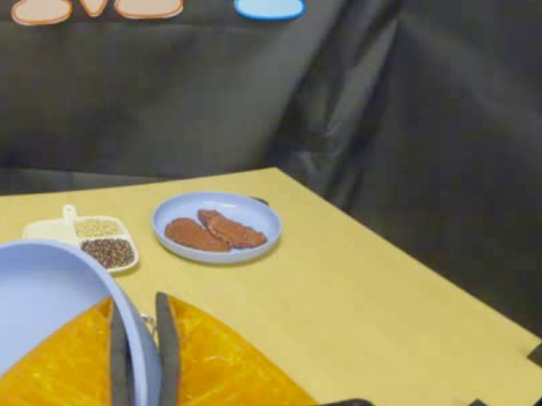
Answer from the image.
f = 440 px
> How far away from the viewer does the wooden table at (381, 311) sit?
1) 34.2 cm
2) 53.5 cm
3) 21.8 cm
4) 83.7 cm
2) 53.5 cm
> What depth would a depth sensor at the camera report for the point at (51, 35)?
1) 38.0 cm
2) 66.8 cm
2) 66.8 cm
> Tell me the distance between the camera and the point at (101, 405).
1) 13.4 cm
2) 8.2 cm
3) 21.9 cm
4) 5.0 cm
2) 8.2 cm
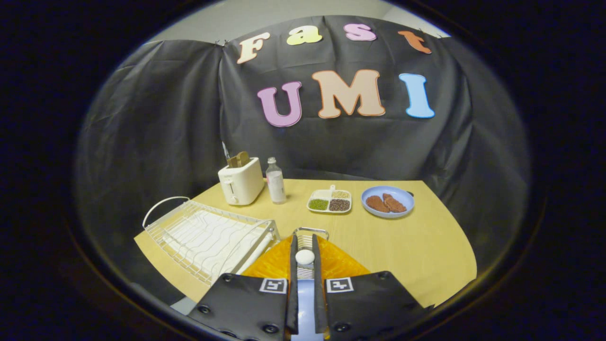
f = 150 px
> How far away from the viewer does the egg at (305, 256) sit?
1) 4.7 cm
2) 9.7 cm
2) 9.7 cm
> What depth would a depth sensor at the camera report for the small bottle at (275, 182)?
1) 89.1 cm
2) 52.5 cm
2) 52.5 cm
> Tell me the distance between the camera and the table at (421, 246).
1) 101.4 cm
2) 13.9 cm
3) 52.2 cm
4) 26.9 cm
4) 26.9 cm
